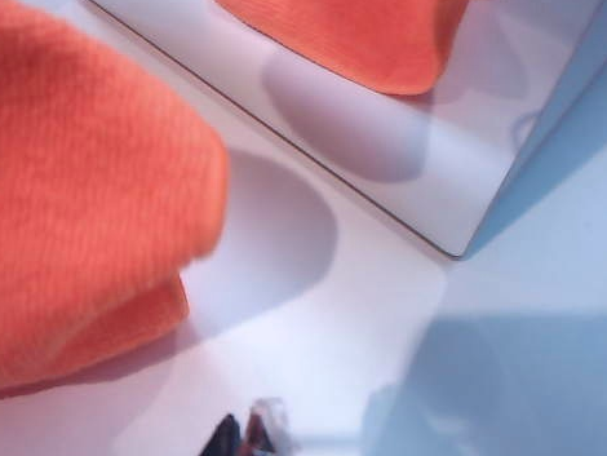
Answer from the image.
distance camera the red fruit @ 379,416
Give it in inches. No red fruit visible.
